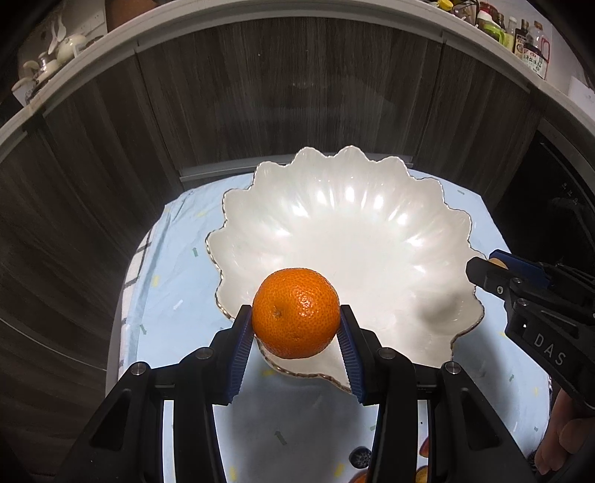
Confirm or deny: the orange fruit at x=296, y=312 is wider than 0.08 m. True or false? False
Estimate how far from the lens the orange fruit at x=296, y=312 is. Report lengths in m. ~0.098 m
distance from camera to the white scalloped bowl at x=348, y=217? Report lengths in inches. ~11.4 in
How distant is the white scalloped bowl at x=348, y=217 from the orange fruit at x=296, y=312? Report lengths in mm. ~218 mm
